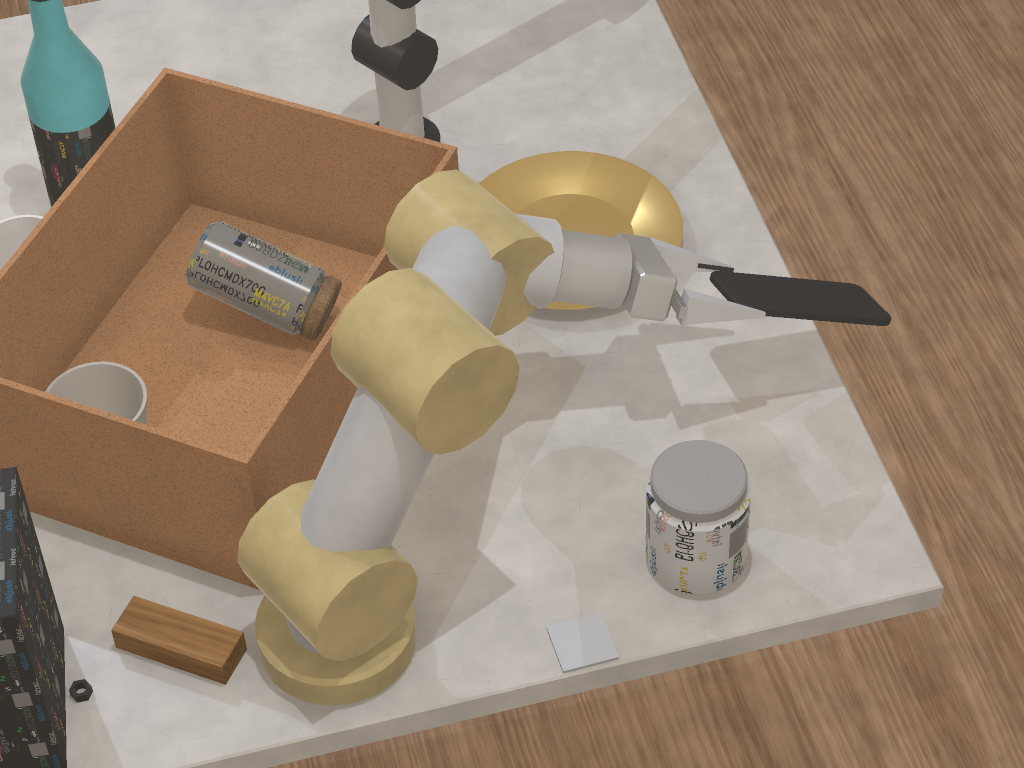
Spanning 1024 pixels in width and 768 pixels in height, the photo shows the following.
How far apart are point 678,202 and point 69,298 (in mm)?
593

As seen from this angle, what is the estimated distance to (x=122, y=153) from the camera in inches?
85.03

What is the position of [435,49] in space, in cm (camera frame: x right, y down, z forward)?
(-7.3, -31.8, 224.4)

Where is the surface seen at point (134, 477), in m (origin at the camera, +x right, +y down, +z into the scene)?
(-0.312, 0.077, 1.956)

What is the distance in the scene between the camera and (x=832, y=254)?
3582mm

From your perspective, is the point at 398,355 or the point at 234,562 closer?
the point at 398,355

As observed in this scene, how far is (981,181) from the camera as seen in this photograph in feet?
12.068

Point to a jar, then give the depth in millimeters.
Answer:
(262, 280), 2141 millimeters

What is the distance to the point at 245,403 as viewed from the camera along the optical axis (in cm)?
214.0

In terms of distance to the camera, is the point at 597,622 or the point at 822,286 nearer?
the point at 597,622

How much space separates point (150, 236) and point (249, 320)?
0.138 meters

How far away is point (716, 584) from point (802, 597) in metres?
0.074

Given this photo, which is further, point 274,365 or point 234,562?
point 274,365

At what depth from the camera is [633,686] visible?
10.053 ft

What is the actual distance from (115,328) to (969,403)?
1.550 m

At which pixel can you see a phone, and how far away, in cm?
(801,298), 206.8 cm

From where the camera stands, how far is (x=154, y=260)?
2268 millimetres

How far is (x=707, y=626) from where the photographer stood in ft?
6.427

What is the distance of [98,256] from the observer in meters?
2.173
